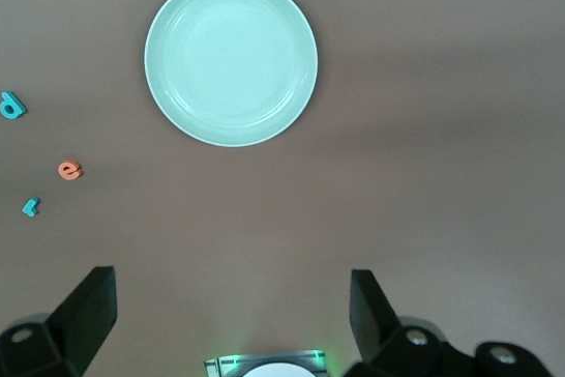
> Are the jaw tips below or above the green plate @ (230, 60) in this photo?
below
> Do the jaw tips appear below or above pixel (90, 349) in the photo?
above
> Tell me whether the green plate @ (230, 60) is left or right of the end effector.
left
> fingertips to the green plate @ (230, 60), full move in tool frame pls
left 2.6 cm; up 10.8 cm; forward 33.0 cm
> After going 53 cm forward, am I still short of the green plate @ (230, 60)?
no
